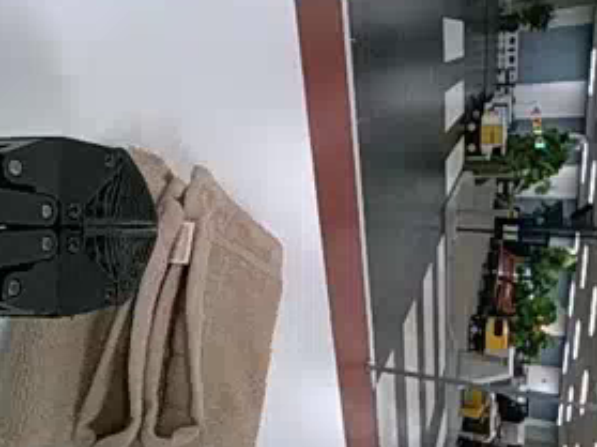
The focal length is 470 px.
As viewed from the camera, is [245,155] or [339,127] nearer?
[245,155]

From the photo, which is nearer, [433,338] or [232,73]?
[232,73]

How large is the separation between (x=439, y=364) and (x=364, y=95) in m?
4.663

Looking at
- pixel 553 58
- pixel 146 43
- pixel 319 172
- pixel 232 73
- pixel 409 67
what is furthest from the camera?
pixel 553 58

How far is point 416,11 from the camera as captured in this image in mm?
4604

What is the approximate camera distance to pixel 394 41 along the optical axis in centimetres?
392.1

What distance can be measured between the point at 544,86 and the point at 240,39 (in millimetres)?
14966

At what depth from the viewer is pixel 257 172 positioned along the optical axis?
0.461 m

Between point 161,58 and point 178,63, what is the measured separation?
0.017 metres

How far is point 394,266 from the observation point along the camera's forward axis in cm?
421.2

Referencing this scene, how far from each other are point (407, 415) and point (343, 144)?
3.361 m

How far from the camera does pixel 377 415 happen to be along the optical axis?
3.918 metres

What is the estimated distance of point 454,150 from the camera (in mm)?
7214

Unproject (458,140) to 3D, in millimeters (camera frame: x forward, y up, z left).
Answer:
(7632, 1389, -2671)

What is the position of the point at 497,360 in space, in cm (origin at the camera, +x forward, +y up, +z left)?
(705.4, -212.2, -308.5)

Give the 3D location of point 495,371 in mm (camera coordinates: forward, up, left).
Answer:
(7025, -2279, -3041)

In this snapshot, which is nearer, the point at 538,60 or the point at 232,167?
the point at 232,167

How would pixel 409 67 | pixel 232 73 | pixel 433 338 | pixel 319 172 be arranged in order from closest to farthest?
1. pixel 232 73
2. pixel 319 172
3. pixel 409 67
4. pixel 433 338

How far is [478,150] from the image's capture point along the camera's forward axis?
839.5 centimetres

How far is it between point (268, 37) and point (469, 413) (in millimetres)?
9305

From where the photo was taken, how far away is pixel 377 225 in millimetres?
3733

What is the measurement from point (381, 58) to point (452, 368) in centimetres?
565.4

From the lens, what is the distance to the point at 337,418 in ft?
2.231
